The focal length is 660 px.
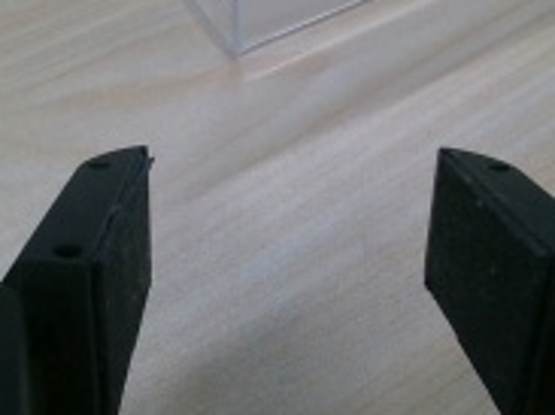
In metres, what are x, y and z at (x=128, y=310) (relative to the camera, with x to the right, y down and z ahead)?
(-0.020, 0.014, 0.089)

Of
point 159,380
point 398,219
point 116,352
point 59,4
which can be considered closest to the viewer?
point 116,352

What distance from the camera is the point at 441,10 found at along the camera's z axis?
0.607ft

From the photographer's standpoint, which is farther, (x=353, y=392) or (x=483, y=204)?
(x=353, y=392)

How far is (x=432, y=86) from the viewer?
171mm

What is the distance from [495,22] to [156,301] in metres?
0.12

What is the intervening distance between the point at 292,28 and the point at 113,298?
114 mm

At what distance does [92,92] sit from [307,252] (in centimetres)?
6.9

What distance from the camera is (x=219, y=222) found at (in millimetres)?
147

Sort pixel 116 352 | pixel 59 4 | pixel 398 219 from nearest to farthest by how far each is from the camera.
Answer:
pixel 116 352, pixel 398 219, pixel 59 4

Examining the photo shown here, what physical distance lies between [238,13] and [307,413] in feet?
0.31

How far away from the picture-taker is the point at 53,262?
0.07 m

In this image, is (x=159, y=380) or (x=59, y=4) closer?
(x=159, y=380)

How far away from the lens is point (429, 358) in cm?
13.4

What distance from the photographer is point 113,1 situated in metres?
0.18

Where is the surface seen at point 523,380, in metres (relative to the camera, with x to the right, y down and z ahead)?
(0.030, 0.021, 0.083)

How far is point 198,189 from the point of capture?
152 millimetres

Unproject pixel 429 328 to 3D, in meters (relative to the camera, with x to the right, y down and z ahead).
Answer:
(0.031, 0.025, 0.137)

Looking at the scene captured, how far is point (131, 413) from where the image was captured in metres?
0.12

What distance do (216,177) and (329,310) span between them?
0.134ft

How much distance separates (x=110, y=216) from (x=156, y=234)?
2.37 inches

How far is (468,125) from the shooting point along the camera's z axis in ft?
0.54
